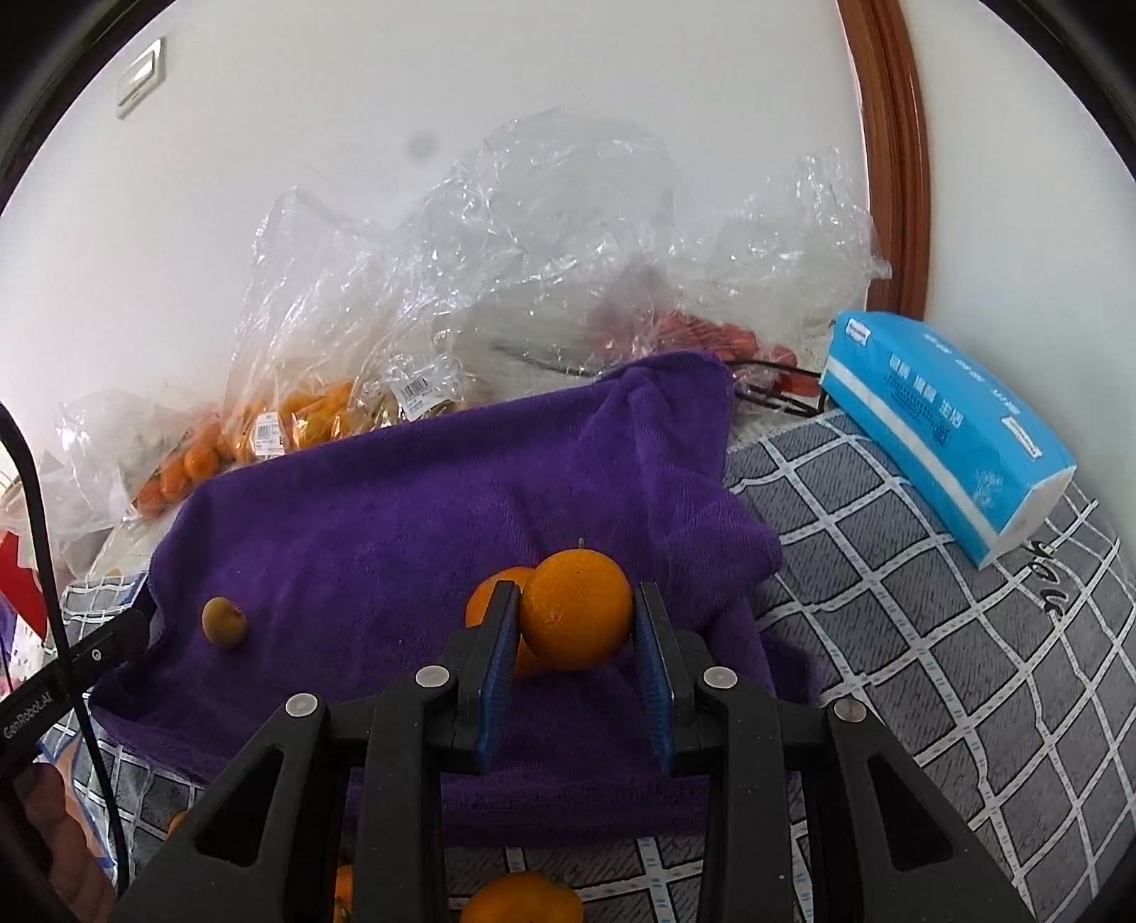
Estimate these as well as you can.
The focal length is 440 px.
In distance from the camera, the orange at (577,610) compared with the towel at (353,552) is closer.
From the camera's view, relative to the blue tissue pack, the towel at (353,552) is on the left.
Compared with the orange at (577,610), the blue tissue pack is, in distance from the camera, farther.
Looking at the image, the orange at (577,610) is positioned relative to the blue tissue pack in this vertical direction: down.
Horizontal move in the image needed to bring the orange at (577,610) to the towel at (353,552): left.
